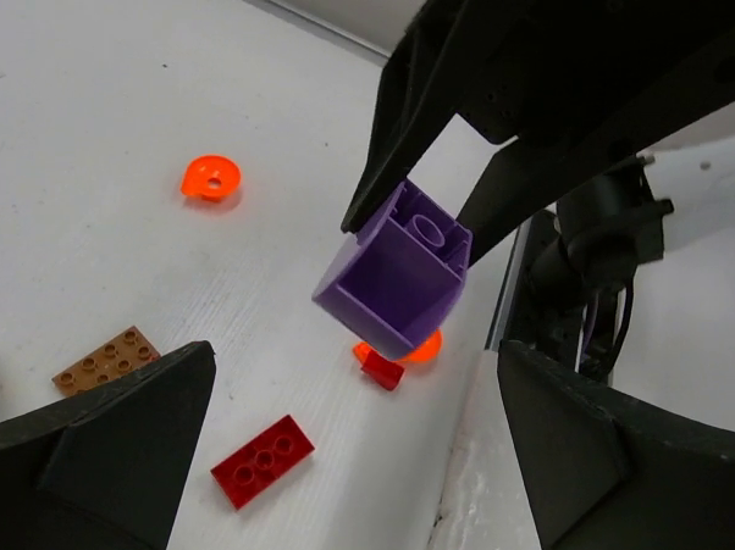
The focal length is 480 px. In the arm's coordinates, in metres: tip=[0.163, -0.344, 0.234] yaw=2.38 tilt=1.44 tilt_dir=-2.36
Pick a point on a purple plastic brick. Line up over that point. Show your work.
Purple plastic brick: at (393, 283)
Where the gripper would land: (352, 351)
Error right in the picture: about 0.010 m
Error up in the picture: about 0.016 m
Picture right, in the arm's axes = (cos(yaw), sin(yaw)) = (cos(2.38), sin(2.38)) = (-0.724, 0.690)
Picture up, in the arm's axes = (-sin(yaw), cos(yaw)) = (-0.690, -0.724)
Move = error right * picture right + error up * picture up = 0.010 * (-0.724, 0.690) + 0.016 * (-0.690, -0.724) = (-0.018, -0.005) m
Goal = tip + move = (0.163, -0.344) + (-0.018, -0.005) = (0.145, -0.349) m
Distance to move = sqrt((-0.018)^2 + (-0.005)^2) = 0.019 m
Lined up before moving (within 0.02 m)? 0.019 < 0.02, so yes
